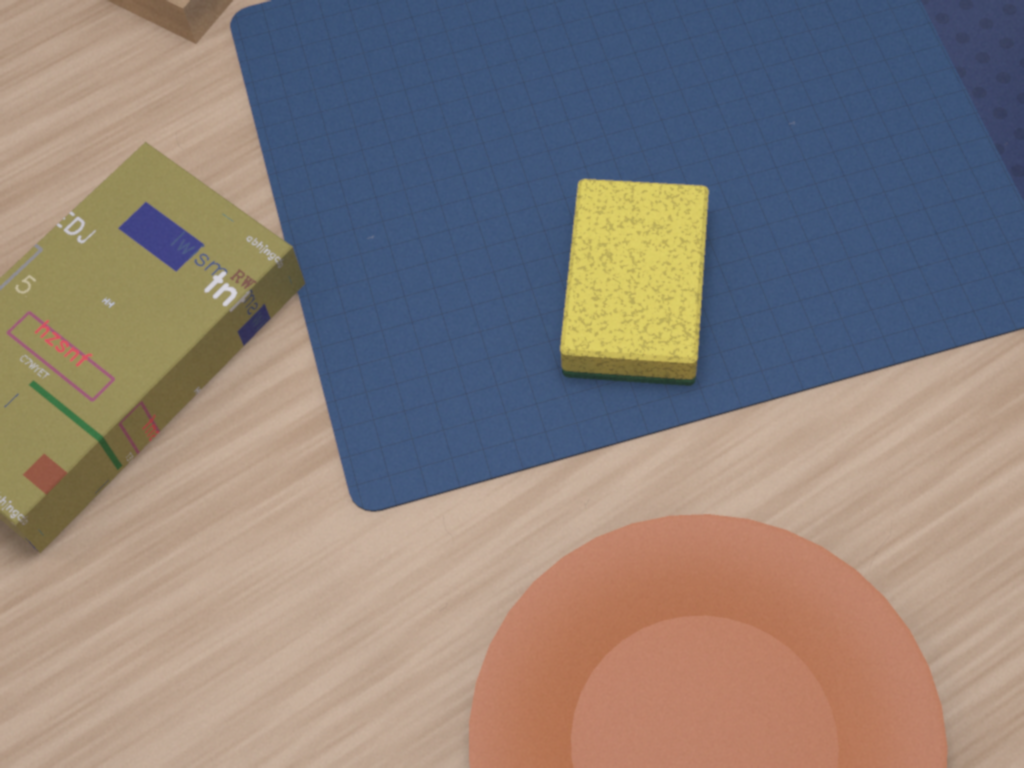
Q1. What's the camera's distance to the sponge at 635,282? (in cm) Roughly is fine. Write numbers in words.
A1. Seventy-seven centimetres.

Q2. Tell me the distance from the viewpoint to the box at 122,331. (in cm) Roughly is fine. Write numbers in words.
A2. Seventy-six centimetres.

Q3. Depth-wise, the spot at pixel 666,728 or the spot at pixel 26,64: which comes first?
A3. The spot at pixel 666,728.

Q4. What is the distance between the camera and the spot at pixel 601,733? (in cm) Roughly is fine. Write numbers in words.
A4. Seventy centimetres.

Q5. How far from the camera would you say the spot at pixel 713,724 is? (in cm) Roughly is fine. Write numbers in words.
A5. Sixty-nine centimetres.

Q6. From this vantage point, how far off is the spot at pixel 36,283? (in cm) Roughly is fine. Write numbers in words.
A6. Seventy-eight centimetres.

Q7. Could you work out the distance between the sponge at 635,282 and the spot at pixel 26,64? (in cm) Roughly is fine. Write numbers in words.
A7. Thirty-six centimetres.

